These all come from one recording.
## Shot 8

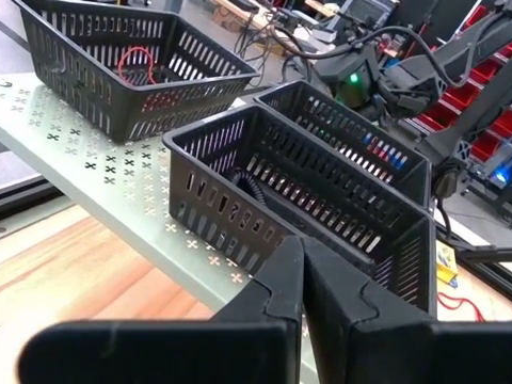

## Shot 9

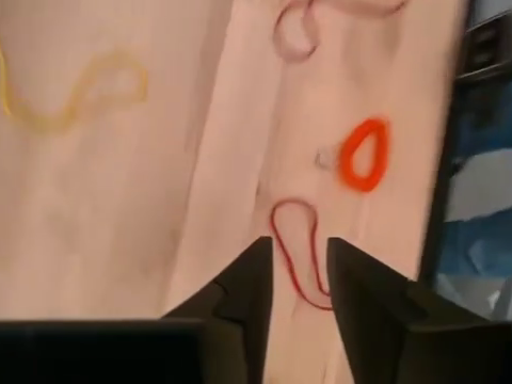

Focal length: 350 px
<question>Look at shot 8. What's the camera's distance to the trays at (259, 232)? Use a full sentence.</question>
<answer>The z-distance from the camera to the trays at (259, 232) is 17.4 cm.</answer>
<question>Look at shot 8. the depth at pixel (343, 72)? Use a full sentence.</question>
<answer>Along the camera's viewing axis, pixel (343, 72) is 42.2 cm out.</answer>
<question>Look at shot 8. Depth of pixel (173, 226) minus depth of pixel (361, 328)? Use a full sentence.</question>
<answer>The additional distance from the camera to pixel (173, 226), beyond pixel (361, 328), is 14.9 cm.</answer>
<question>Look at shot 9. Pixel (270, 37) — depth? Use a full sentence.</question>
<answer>The distance from the camera to pixel (270, 37) is 25.9 cm.</answer>
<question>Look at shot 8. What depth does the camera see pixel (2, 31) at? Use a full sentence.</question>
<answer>The depth of pixel (2, 31) is 225.5 cm.</answer>
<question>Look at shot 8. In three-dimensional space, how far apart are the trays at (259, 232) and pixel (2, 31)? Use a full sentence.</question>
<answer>The distance separating the trays at (259, 232) and pixel (2, 31) is roughly 283.1 cm.</answer>
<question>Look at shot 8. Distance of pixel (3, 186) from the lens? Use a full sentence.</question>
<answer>Pixel (3, 186) lies at roughly 34.1 cm from the camera.</answer>
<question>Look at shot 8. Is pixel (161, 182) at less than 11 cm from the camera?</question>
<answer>no</answer>
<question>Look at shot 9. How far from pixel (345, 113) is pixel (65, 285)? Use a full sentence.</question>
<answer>distance from pixel (65, 285) to pixel (345, 113) is roughly 23.3 cm</answer>
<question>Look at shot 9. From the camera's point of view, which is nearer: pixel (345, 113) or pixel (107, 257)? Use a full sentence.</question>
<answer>Between pixel (345, 113) and pixel (107, 257), the one more in the foreground is pixel (107, 257).</answer>
